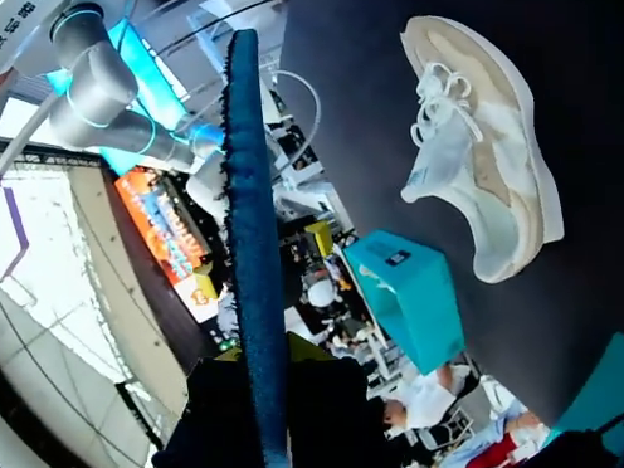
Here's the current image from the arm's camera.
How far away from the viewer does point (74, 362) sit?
About 279.3 cm.
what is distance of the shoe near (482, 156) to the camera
About 18.1 cm.
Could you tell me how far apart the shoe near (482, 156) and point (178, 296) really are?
About 722.1 cm.
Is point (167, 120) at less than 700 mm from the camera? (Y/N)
N.
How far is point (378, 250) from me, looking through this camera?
About 71.3 cm.
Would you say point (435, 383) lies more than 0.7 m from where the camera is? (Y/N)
Y.
